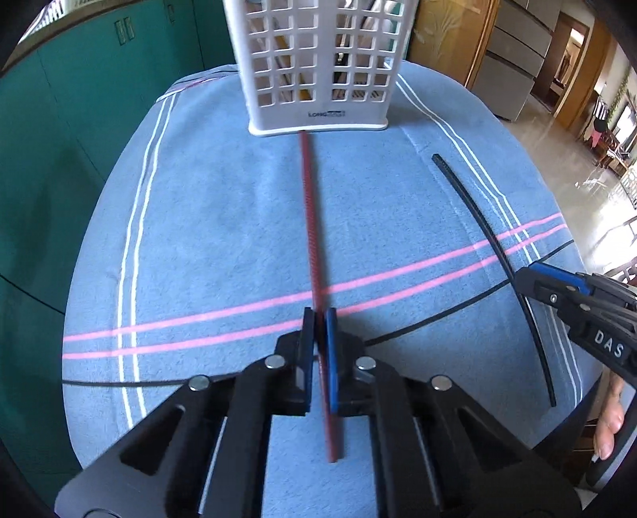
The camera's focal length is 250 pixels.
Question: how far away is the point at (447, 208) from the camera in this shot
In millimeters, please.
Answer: The depth is 171 mm.

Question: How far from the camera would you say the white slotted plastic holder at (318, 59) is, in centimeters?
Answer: That's 14.5 cm.

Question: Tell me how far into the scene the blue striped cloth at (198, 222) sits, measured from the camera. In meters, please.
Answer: Roughly 0.156 m from the viewpoint.

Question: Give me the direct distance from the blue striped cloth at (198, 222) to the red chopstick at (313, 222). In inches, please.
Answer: About 3.2 in.

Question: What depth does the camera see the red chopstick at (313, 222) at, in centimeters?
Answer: 15.9 cm, roughly.

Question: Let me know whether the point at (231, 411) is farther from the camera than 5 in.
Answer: No

